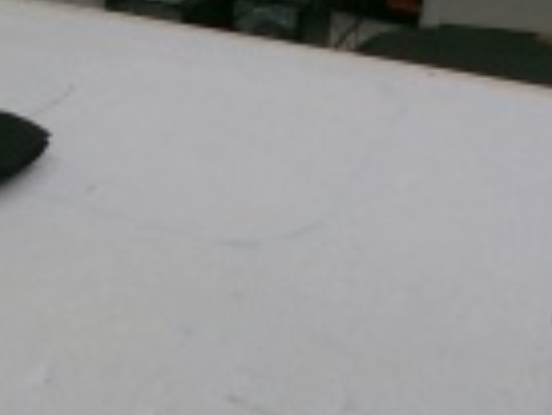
<question>Need depth of the point at column 485, row 38 from the camera.
[A] 0.875 meters
[B] 0.394 meters
[C] 1.306 meters
[D] 0.587 meters</question>
<answer>[C]</answer>
<question>In this picture, how far from the camera is the point at column 312, row 30?
[A] 0.192 meters
[B] 1.866 meters
[C] 0.410 meters
[D] 0.875 meters</question>
<answer>[B]</answer>
<question>How far would I have to move to get from the point at column 509, row 404 to the point at column 110, row 70 in a straight line?
[A] 0.251 meters
[B] 0.548 meters
[C] 1.196 meters
[D] 2.610 meters</question>
<answer>[A]</answer>
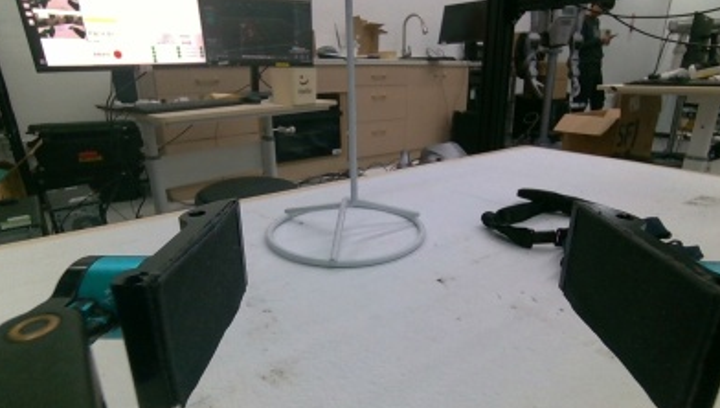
<question>Need depth of the point at column 164, row 54 from the camera.
[A] 0.719 meters
[B] 1.061 meters
[C] 1.567 meters</question>
<answer>[C]</answer>
<question>In this picture, how far from the camera is the point at column 26, row 164?
[A] 2.187 meters
[B] 3.752 meters
[C] 0.743 meters
[D] 1.275 meters</question>
<answer>[A]</answer>
<question>How far would I have to move to get from the point at column 68, row 56 to the point at column 164, row 54 in a straight line?
[A] 0.325 meters
[B] 0.221 meters</question>
<answer>[A]</answer>
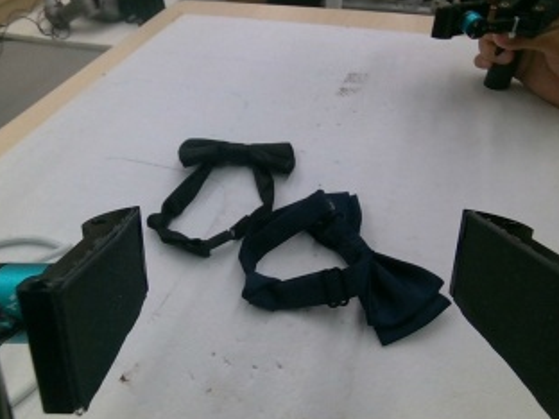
<question>Need depth of the point at column 504, row 135 from the camera.
[A] 0.560 meters
[B] 0.347 meters
[C] 0.903 meters</question>
<answer>[B]</answer>
<question>In this picture, how far from the camera is the point at column 301, row 378?
[A] 0.117 meters
[B] 0.213 meters</question>
<answer>[B]</answer>
<question>How far would I have to move to get from the point at column 180, row 126 to the point at column 545, row 108 in a straight line?
[A] 0.178 meters
[B] 0.346 meters</question>
<answer>[B]</answer>
